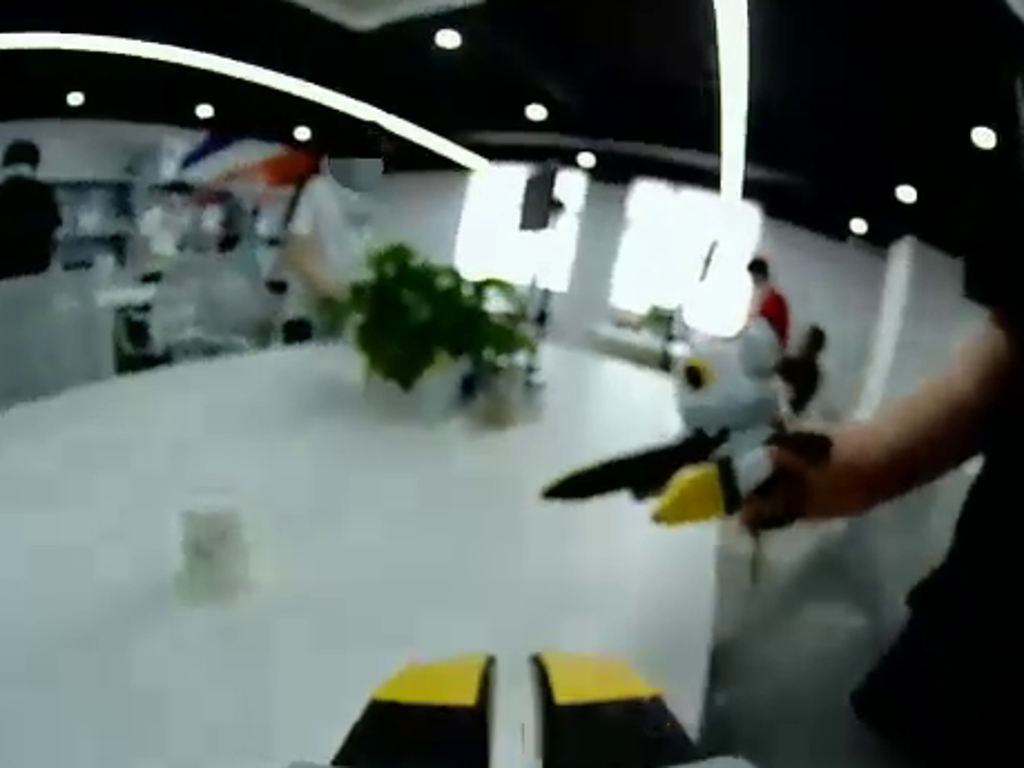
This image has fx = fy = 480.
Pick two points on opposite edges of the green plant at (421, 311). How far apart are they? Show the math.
Real size ≈ 29.6 cm
Edges: (358, 328), (512, 288)
Size in the image = √((512 - 358)² + (328 - 288)²) = 159 px
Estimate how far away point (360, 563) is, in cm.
44.5
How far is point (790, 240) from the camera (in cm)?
406.5
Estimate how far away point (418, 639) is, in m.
0.37
